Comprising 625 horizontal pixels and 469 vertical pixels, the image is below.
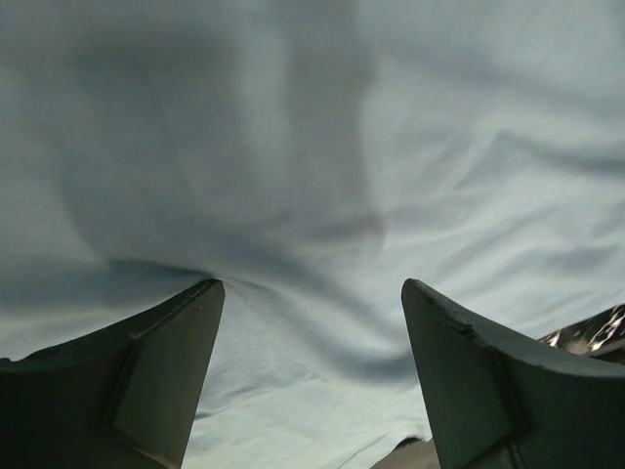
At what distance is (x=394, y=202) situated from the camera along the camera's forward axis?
0.512ft

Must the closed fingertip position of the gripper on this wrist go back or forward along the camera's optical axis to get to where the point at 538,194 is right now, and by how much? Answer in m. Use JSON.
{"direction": "forward", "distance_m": 0.032}

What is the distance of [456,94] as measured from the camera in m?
0.14

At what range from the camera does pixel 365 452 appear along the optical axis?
0.30m

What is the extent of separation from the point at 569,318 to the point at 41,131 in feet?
1.05

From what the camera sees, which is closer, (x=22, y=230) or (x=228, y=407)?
(x=22, y=230)

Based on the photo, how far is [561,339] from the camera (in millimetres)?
289

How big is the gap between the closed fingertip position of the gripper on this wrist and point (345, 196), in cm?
3.8

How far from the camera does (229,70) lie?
0.354 feet

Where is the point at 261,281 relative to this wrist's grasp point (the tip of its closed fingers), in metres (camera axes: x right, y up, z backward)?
(-0.020, 0.001, -0.010)

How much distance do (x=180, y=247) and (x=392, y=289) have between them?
10.3 centimetres

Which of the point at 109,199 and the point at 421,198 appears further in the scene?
the point at 421,198

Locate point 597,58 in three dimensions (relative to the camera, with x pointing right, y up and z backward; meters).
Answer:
(0.109, 0.069, -0.145)

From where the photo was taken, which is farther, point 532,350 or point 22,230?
point 22,230

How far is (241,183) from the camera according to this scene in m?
0.13

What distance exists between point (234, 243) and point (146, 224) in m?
0.03

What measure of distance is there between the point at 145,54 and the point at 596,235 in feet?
0.80

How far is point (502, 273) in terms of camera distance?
211 mm

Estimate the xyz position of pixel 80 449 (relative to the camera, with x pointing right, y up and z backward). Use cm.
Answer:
(-4.2, -3.8, -6.8)

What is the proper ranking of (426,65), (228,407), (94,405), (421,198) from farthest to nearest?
(228,407), (421,198), (426,65), (94,405)

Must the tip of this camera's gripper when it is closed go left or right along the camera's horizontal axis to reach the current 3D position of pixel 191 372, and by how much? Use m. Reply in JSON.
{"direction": "left", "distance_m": 0.037}

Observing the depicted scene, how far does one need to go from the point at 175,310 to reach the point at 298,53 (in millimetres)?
82

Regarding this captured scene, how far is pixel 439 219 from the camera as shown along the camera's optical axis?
0.17 meters

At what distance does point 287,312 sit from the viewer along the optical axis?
175 millimetres

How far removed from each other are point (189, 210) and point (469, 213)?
0.400ft

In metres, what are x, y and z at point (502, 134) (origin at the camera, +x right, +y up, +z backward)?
(0.076, 0.042, -0.153)

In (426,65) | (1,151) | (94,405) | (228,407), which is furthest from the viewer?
(228,407)
